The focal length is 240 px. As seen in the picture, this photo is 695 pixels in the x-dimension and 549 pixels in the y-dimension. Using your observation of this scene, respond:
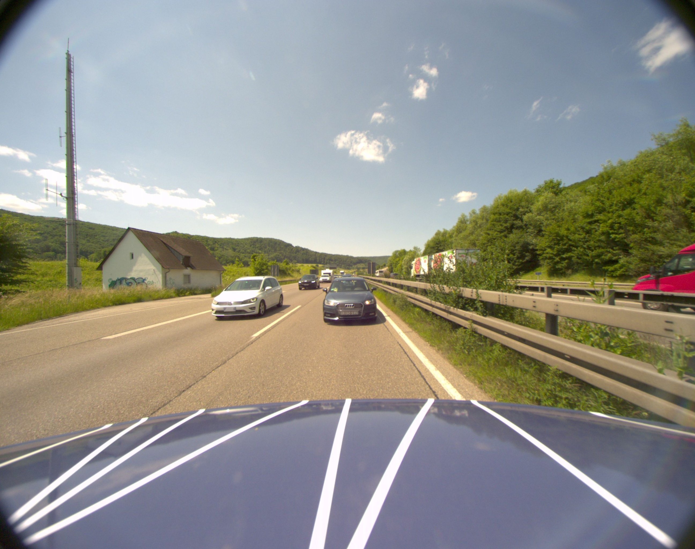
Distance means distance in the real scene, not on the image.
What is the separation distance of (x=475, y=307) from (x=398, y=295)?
6.46 meters

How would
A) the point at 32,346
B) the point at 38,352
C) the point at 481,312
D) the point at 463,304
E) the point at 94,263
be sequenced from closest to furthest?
the point at 481,312, the point at 463,304, the point at 38,352, the point at 32,346, the point at 94,263

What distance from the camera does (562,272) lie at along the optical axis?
1084 inches

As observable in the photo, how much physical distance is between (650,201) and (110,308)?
39864 mm

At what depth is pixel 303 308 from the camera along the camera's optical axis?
463 inches

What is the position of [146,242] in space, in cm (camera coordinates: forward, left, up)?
(2539, 2107, 362)

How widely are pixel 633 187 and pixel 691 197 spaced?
211 inches

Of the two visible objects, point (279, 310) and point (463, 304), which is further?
point (279, 310)

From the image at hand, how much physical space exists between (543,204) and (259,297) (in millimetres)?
38653

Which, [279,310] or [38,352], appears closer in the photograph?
[38,352]

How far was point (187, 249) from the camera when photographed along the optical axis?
30735 mm

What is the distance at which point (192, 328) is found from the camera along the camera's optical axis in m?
8.20

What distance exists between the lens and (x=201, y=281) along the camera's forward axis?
30.5 meters

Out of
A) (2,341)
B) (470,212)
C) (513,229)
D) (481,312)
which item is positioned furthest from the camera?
(470,212)

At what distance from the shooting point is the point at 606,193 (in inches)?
942

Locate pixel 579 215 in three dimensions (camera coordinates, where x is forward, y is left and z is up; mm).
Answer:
(25279, -23911, 6359)

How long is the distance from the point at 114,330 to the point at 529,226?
45.2 meters

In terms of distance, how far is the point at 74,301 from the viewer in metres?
14.5

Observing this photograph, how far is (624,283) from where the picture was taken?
2089 cm

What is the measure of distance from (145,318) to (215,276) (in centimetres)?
2429

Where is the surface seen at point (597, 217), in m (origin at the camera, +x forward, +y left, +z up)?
(23.30, -23.78, 5.67)

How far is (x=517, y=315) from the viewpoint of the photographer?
3451 millimetres

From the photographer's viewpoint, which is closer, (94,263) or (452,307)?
(452,307)
